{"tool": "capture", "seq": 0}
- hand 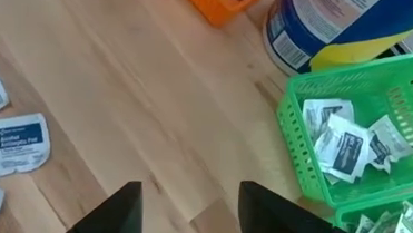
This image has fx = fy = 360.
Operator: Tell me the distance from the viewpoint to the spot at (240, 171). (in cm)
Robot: 34.1 centimetres.
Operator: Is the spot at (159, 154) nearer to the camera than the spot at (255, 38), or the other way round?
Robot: The spot at (159, 154).
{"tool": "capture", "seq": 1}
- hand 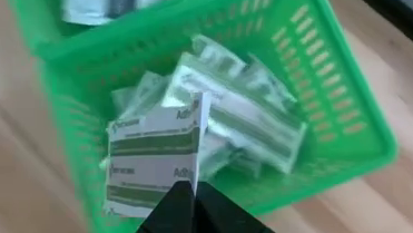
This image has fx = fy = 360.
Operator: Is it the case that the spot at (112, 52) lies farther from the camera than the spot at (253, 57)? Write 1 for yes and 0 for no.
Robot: 0
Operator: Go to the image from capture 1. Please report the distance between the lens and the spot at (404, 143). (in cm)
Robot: 25.0 centimetres.
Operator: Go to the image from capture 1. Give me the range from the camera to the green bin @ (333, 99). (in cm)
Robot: 21.4 centimetres.
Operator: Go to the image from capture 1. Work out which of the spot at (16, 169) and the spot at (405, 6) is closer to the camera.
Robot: The spot at (16, 169).
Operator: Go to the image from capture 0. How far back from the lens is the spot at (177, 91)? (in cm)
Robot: 34.7 centimetres.
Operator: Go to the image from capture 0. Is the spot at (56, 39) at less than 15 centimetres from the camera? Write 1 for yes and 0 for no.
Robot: 0
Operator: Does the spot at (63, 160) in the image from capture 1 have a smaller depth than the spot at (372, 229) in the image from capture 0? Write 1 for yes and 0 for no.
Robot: 1
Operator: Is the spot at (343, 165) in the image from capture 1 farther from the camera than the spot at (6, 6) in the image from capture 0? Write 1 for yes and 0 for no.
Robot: 0
